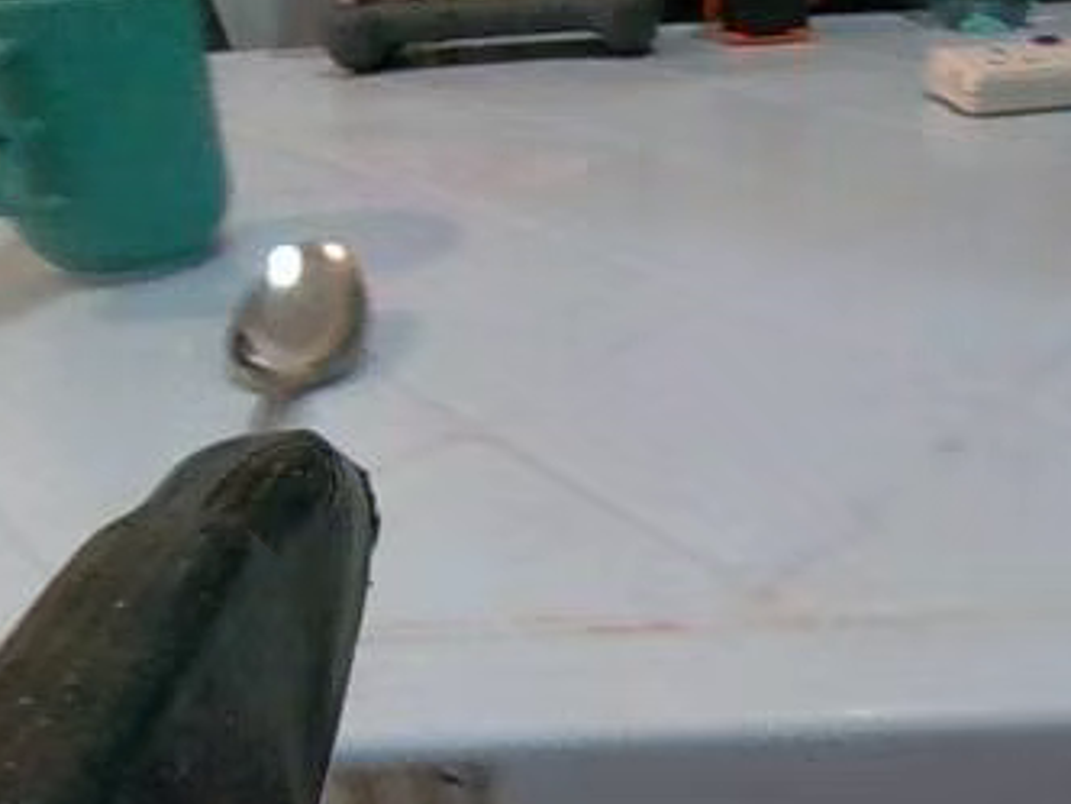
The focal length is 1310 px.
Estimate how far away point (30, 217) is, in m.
0.438
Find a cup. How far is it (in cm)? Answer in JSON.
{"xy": [69, 117], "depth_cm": 42.2}
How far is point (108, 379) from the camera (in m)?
0.383
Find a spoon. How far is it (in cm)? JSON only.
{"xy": [291, 340], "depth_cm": 37.1}
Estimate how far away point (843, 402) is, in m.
0.351
